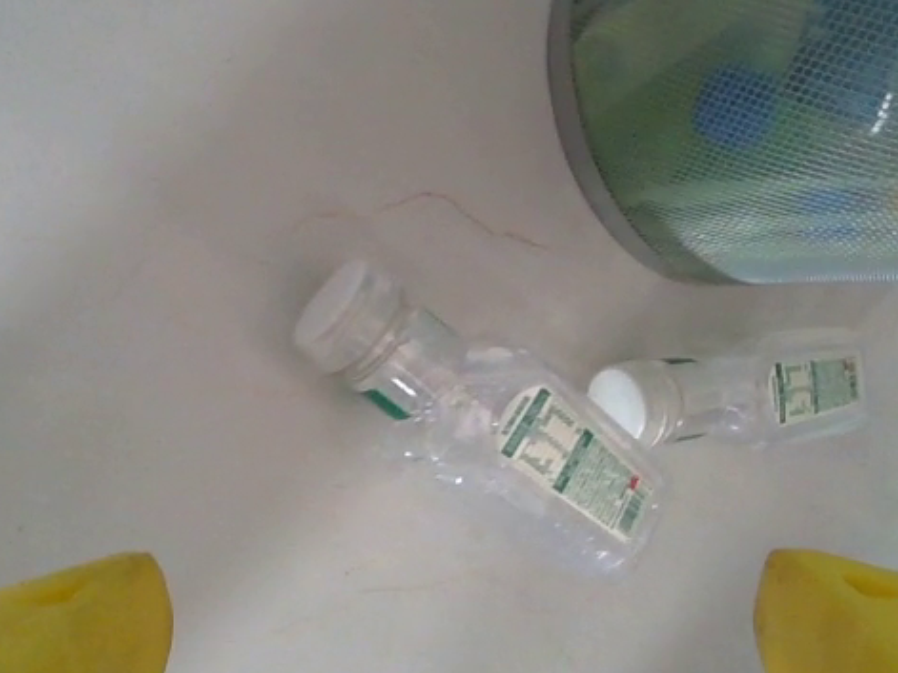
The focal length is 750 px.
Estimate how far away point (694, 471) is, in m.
0.407
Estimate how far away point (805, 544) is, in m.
0.456
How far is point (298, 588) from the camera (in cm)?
28.5
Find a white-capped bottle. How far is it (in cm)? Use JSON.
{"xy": [506, 428], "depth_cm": 27.3}
